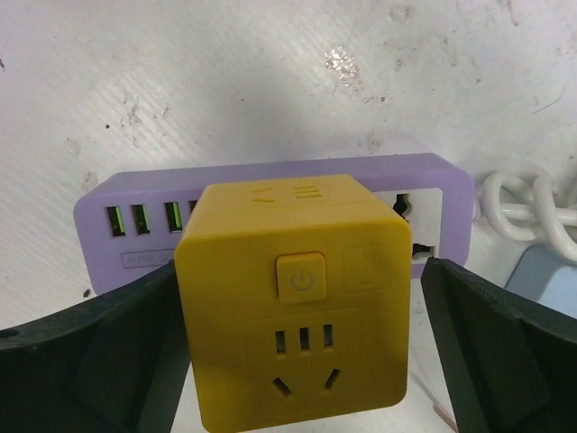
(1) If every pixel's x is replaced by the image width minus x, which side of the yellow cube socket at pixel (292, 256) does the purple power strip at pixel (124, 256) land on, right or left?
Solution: Right
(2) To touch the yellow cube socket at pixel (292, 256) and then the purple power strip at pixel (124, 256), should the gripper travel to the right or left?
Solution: Left
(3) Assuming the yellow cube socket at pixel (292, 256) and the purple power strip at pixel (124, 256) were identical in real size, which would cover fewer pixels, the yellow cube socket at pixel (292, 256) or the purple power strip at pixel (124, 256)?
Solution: The purple power strip
